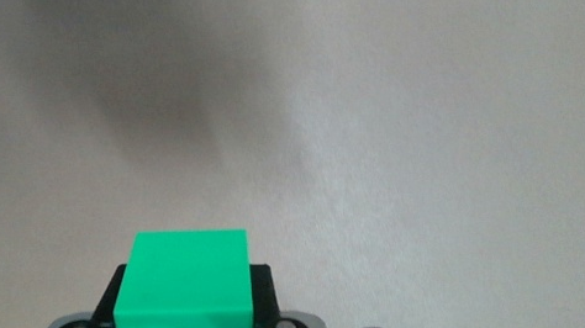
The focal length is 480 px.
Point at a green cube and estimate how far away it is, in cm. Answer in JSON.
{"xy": [185, 297], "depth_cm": 12.2}
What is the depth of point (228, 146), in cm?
24.9
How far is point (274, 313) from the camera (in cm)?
12.5
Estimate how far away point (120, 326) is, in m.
0.12
